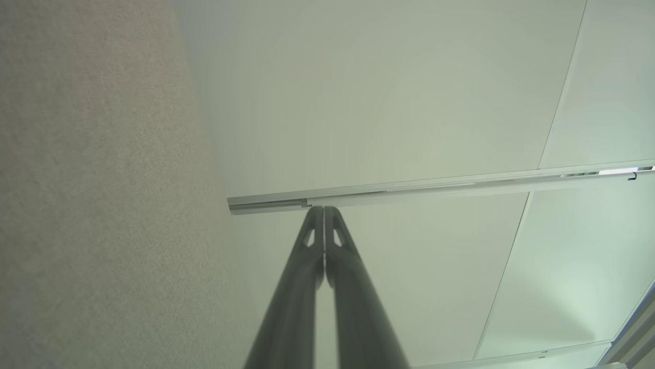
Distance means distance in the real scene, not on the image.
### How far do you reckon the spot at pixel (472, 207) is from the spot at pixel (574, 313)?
The real-world distance between the spot at pixel (472, 207) and the spot at pixel (574, 313) is approximately 0.769 m.

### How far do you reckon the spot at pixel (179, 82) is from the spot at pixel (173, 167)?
The real-world distance between the spot at pixel (179, 82) and the spot at pixel (173, 167) is approximately 0.125 m.

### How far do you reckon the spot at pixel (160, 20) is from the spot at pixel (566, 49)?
The real-world distance between the spot at pixel (160, 20) and the spot at pixel (566, 49) is approximately 0.912 m.

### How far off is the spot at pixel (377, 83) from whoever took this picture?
Along the camera's viewing axis, the spot at pixel (377, 83) is 0.638 m out.

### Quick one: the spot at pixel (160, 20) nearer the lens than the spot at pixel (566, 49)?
yes

